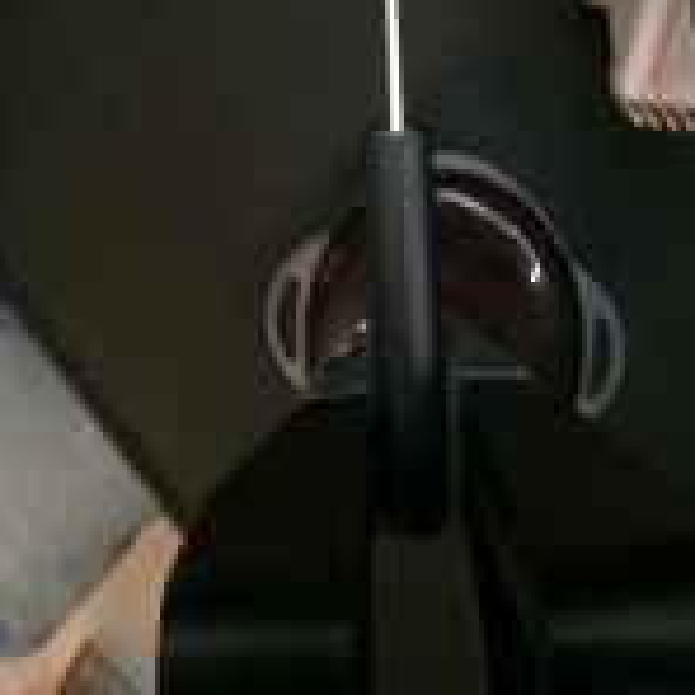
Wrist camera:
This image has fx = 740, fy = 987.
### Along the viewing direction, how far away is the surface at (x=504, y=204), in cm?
28

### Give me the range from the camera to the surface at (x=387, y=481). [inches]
5

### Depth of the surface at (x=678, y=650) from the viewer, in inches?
3

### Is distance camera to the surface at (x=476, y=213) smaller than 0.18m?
no

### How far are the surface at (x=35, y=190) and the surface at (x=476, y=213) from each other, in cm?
23

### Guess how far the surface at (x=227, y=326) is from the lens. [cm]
38

